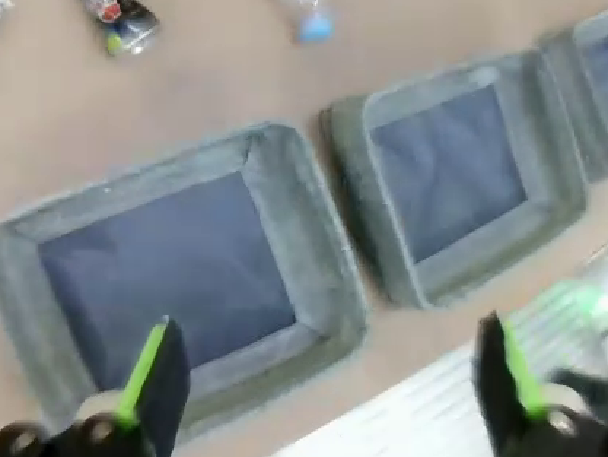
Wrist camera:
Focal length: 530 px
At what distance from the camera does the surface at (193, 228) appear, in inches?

The camera is 19 inches from the surface at (193, 228).

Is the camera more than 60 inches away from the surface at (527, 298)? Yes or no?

no

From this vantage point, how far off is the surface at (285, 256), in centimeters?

Approximately 51 centimeters.

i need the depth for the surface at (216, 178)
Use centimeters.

Roughly 48 centimeters.

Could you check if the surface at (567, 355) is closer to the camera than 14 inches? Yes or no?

no

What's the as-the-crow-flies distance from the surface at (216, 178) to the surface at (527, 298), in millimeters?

About 422 millimeters.

